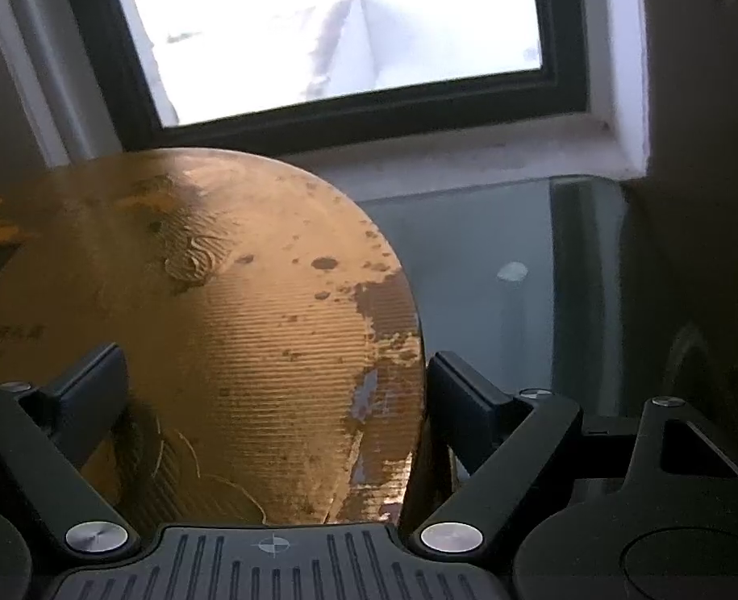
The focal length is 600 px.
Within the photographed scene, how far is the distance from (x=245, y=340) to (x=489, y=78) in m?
0.468

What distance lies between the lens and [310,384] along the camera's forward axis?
0.423ft

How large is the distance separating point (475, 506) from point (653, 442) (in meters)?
0.030

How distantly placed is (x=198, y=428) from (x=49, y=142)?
470 mm

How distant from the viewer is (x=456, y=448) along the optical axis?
117 mm

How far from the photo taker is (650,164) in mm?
425

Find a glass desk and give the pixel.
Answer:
(478,251)

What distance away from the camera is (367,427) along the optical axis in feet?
0.388

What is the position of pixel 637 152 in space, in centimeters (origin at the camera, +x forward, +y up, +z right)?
(44.4, 11.2, 22.0)

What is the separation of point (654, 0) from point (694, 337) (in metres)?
0.236

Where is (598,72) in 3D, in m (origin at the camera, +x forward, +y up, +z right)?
(0.488, 0.196, 0.211)

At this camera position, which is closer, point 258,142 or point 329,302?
point 329,302

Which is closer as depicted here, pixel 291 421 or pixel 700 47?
pixel 291 421

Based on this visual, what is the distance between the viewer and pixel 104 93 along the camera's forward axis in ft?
1.802

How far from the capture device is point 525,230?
40.4cm

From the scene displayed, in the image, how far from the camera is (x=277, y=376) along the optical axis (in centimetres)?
13.2

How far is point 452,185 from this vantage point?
1.538ft

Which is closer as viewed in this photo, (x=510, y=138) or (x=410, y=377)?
(x=410, y=377)
